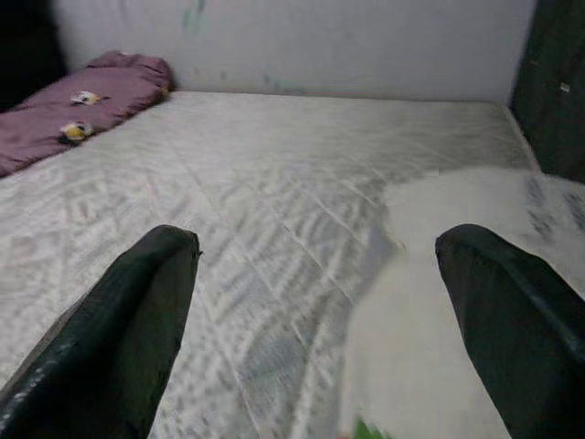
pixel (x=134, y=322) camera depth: 64 millimetres.
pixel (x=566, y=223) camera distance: 371 millimetres.
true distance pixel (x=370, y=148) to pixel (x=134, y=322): 902 millimetres.
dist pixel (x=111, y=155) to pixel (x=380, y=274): 851 millimetres.
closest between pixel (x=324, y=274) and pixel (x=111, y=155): Pixel (x=324, y=274).
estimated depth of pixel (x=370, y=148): 919 millimetres.
